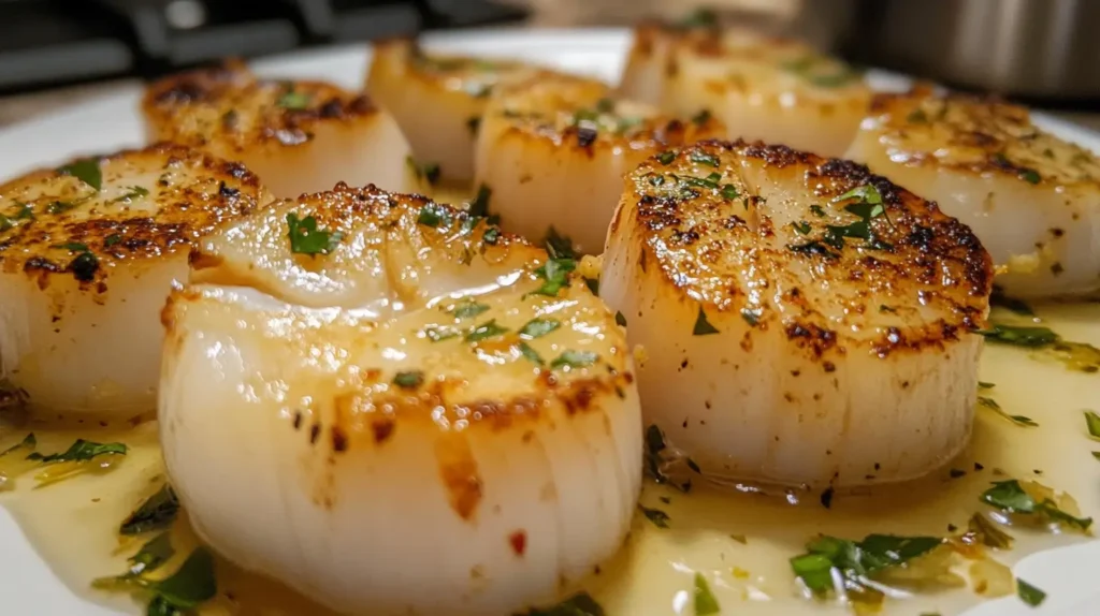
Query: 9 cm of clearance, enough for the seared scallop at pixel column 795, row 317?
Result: yes
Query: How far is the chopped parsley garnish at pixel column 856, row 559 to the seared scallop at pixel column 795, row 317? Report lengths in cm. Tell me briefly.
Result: That's roughly 2.4 cm.
